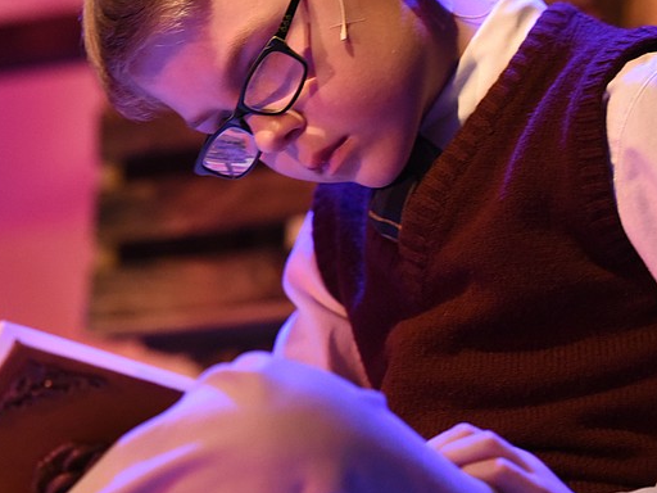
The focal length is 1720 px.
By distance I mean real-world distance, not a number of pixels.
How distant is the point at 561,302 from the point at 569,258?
4 centimetres

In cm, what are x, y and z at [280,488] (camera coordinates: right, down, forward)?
(-3, 14, 100)

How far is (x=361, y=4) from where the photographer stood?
151cm

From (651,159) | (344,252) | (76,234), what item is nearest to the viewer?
(651,159)

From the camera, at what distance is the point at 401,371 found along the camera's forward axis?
156cm

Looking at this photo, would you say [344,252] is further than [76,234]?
No

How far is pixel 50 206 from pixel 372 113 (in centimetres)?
254

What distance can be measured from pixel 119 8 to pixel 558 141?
0.40m

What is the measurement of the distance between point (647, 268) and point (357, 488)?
507 millimetres

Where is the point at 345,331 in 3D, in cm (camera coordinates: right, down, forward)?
(2, 9, 179)

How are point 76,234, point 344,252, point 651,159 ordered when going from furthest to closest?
point 76,234 → point 344,252 → point 651,159

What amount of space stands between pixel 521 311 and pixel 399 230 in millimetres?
158

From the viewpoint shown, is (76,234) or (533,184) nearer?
(533,184)

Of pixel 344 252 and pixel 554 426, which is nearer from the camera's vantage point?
pixel 554 426

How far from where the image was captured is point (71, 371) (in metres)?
1.09

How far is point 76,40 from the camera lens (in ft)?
12.8

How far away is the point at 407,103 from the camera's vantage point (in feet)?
4.99

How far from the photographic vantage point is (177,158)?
10.1ft

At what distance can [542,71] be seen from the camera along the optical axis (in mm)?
1516

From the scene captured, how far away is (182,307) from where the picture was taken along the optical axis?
2.96 m

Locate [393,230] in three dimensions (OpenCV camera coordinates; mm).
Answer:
(61, -15, 1613)

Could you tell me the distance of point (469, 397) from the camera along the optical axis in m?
1.49

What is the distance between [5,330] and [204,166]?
22.4 inches
